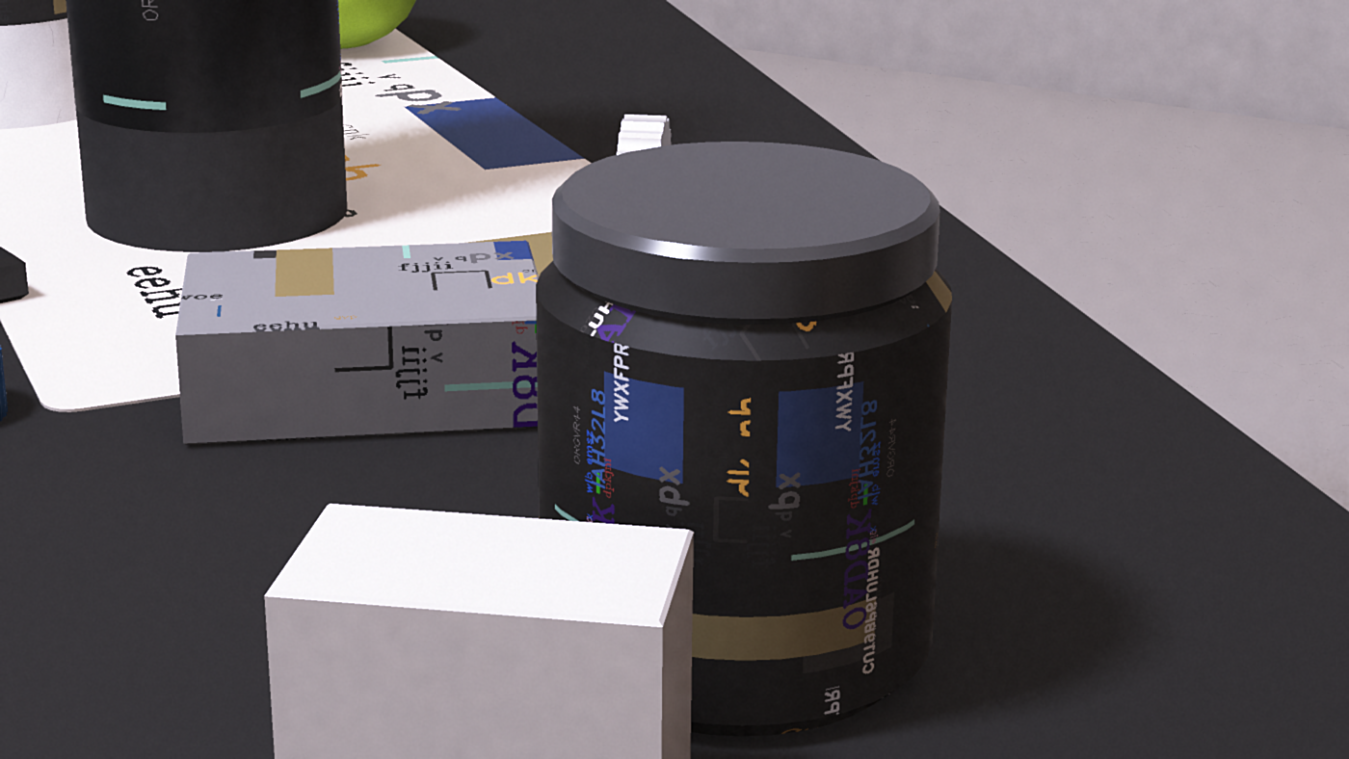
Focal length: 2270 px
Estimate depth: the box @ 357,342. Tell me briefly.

I'd say 58.6 centimeters.

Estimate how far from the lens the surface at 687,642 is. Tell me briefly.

Looks like 42.4 centimeters.

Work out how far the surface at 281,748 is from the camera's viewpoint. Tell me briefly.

The surface at 281,748 sits about 40.7 centimeters away.

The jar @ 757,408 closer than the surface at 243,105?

yes

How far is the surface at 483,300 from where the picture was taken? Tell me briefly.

Depth: 60.2 centimeters.

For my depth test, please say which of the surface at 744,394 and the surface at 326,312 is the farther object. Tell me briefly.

The surface at 326,312 is more distant.

